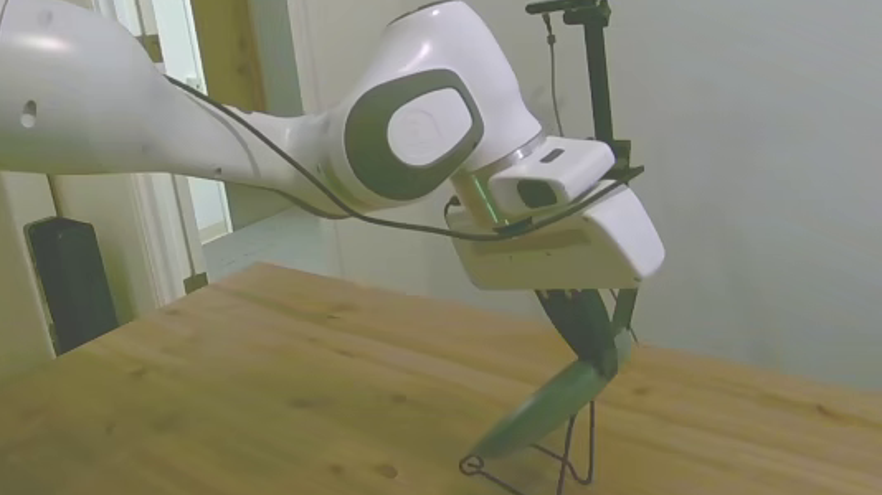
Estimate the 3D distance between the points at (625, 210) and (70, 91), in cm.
37.0
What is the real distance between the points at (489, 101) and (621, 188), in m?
0.114
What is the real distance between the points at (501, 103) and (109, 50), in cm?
27.9
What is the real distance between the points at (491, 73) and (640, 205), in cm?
14.4
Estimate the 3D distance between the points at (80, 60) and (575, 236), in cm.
36.1
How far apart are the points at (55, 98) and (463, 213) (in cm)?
36.2
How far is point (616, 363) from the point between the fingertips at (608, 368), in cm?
1.0
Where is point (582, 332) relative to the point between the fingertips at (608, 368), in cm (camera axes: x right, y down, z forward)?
-2.8, -3.5, -1.5
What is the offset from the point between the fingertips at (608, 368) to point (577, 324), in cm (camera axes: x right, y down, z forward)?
-3.2, -4.2, -1.5
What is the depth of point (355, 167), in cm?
44.7
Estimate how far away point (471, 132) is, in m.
0.466
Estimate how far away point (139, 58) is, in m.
0.414
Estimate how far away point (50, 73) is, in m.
0.361
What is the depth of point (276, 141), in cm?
54.3
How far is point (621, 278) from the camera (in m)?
0.469
